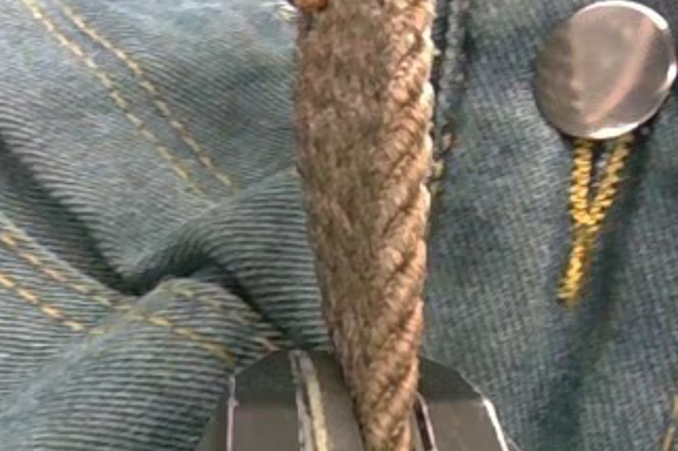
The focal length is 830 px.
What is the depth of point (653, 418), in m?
0.09
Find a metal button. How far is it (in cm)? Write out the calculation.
Pixel: (607, 59)
Edges: (538, 70), (676, 70)
Size in the image = 676 - 538 = 138 px
Actual size: about 1.5 cm
Depth = focal length * actual size / size in the image = 830 * 1.5 / 138 = 9.0 cm
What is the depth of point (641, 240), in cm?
9.1
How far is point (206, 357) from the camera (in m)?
0.11
